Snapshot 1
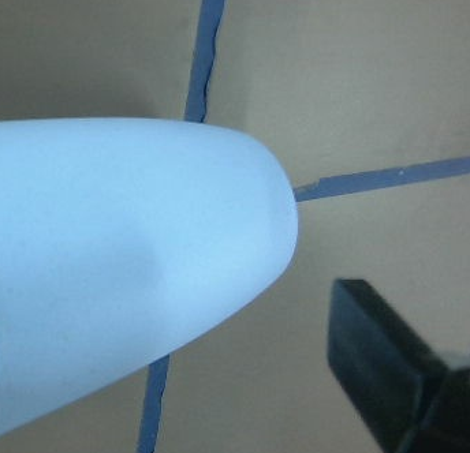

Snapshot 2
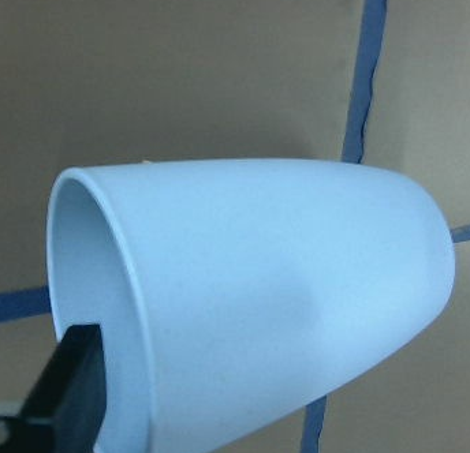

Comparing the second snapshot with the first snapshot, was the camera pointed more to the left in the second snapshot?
Yes
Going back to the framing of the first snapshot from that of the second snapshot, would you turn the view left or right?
Right
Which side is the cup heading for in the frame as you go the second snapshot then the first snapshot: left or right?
Left
